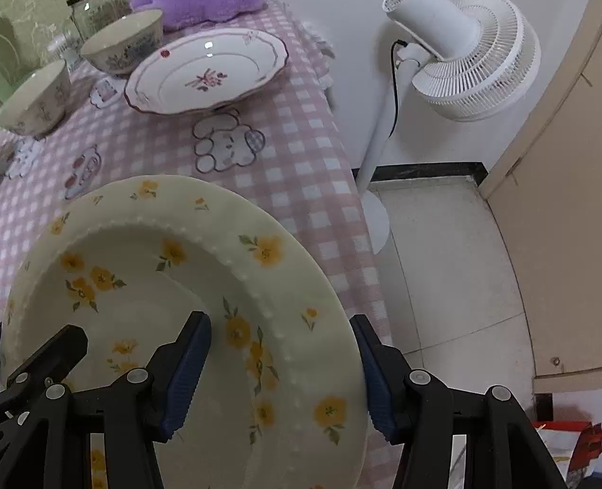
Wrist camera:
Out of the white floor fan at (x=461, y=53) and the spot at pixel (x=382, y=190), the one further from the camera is the spot at pixel (x=382, y=190).
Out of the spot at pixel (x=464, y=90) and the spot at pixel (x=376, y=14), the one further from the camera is the spot at pixel (x=376, y=14).
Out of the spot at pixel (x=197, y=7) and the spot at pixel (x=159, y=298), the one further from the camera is the spot at pixel (x=197, y=7).
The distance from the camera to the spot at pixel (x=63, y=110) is 258 mm.
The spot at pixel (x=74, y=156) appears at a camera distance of 242 mm.
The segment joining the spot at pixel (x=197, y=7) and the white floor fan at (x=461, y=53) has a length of 428 mm.
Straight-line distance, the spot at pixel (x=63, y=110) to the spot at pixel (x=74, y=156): 101 mm.
